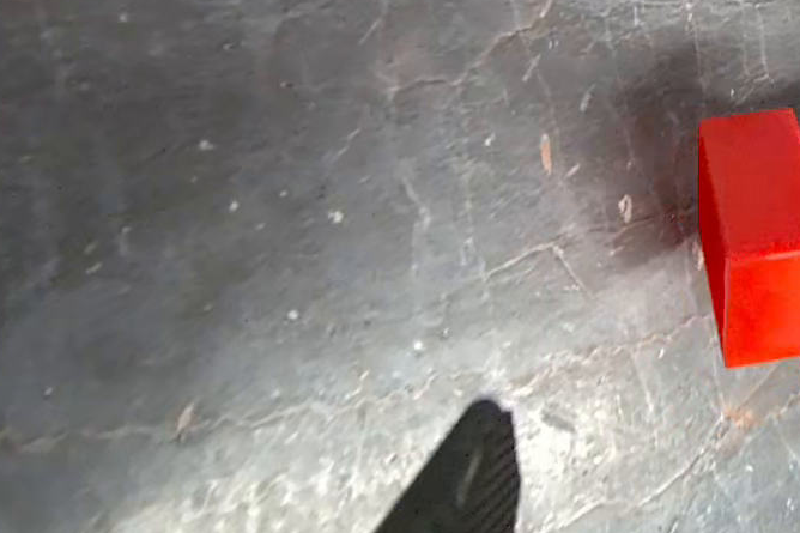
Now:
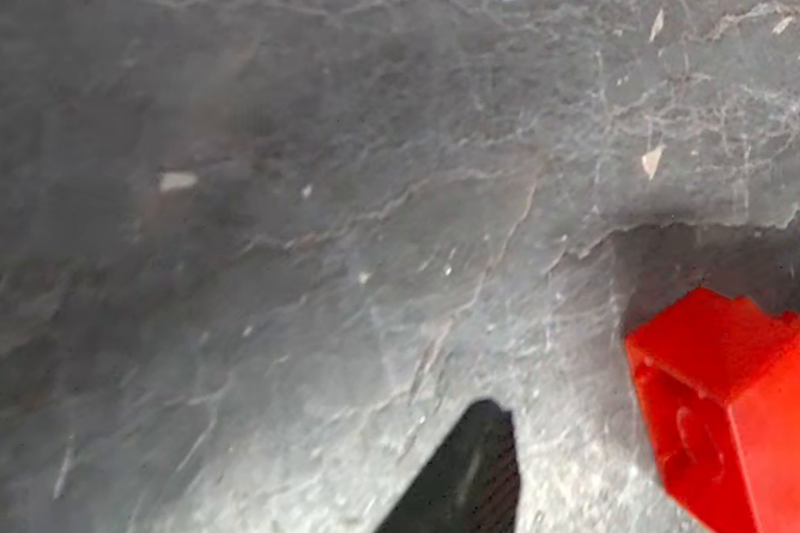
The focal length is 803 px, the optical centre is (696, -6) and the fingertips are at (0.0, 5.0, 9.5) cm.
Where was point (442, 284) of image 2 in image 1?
out of view
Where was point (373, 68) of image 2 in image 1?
out of view
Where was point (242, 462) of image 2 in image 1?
[407, 50]
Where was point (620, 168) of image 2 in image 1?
out of view
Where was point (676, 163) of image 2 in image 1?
out of view
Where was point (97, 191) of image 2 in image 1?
out of view
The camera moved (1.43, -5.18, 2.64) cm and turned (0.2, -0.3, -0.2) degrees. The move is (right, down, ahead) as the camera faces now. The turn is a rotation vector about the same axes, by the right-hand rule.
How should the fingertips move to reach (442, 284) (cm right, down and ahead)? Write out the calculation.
In image 1: out of view, so can't triangulate
Depth by eye ≈ 13.0 cm
Right of the camera ≈ -4.1 cm
Down from the camera ≈ 4.4 cm
Offset = (right, down, depth) − fingertips = (-4.1, 4.4, 13.0) − (0.0, 5.0, 9.5) = (-4.1, -0.6, 3.5) cm
Would the fingertips close on that exact spot? no
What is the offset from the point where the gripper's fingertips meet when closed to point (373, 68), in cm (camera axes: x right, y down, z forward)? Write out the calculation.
In image 1: out of view, so can't triangulate
Depth by eye ≈ 12.4 cm
Right of the camera = (x − centre x) × depth ÷ focal length = (373 − 696) × 12.4 ÷ 803 = -5.0 cm
Down from the camera = (y − centre y) × depth ÷ focal length = (68 − (-6)) × 12.4 ÷ 803 = 1.1 cm
Offset = (right, down, depth) − fingertips = (-5.0, 1.1, 12.4) − (0.0, 5.0, 9.5) = (-5.0, -3.9, 2.9) cm
Would the fingertips close on that exact spot? no
